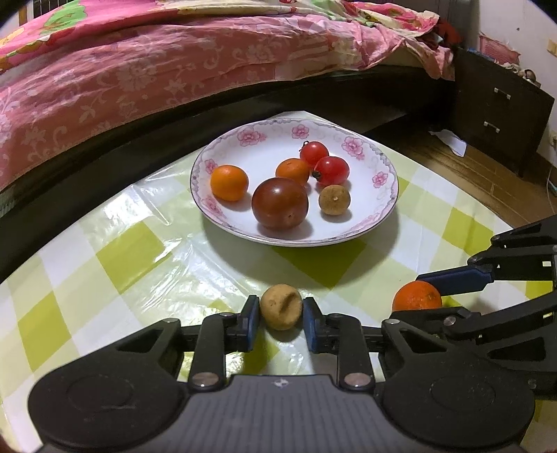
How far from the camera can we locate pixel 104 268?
0.180 metres

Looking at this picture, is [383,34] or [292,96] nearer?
[292,96]

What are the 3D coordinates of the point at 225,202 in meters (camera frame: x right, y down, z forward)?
(-0.047, -0.033, 0.217)

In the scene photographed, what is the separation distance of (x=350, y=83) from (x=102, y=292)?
51.1 centimetres

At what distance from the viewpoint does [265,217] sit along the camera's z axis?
0.597 ft

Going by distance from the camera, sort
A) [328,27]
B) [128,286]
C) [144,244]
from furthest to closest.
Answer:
[328,27] > [144,244] > [128,286]

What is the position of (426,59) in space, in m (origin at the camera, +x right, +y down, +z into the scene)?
(0.480, -0.601, 0.593)

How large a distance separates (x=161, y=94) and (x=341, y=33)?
1.107 feet

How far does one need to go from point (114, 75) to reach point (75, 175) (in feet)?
0.347

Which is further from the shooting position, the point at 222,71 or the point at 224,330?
the point at 222,71

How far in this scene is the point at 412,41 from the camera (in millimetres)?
519

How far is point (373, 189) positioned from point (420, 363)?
0.621 feet

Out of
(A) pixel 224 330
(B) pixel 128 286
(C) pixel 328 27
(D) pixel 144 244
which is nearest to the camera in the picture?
(A) pixel 224 330

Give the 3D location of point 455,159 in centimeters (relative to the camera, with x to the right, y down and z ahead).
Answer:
(74.0, -34.6, 87.8)

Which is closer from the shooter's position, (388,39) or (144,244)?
(144,244)

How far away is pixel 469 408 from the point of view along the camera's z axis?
3.8cm

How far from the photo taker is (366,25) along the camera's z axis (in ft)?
1.601

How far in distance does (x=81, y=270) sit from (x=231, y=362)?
0.155 m

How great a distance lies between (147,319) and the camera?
158 millimetres

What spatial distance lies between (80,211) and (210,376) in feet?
0.820

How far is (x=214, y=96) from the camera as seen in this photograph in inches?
10.61

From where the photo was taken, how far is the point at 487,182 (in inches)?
31.23

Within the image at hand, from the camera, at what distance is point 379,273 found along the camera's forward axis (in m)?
0.187
